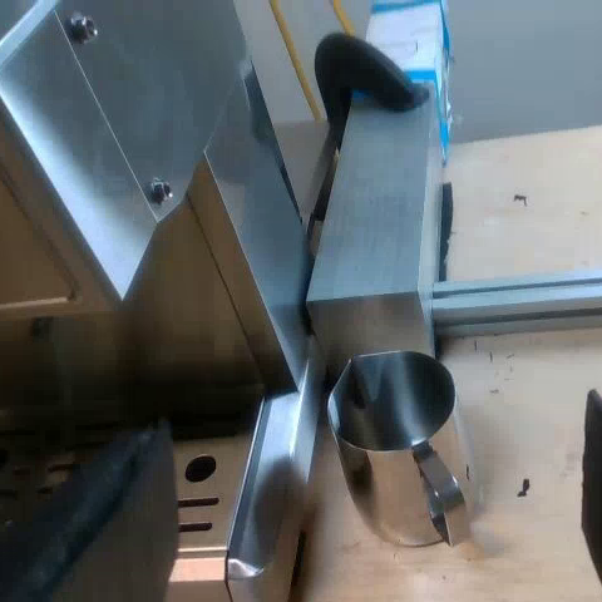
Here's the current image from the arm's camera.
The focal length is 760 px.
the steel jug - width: 67 mm
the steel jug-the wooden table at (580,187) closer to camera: the steel jug
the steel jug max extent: 113 mm
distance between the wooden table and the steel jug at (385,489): 357 mm
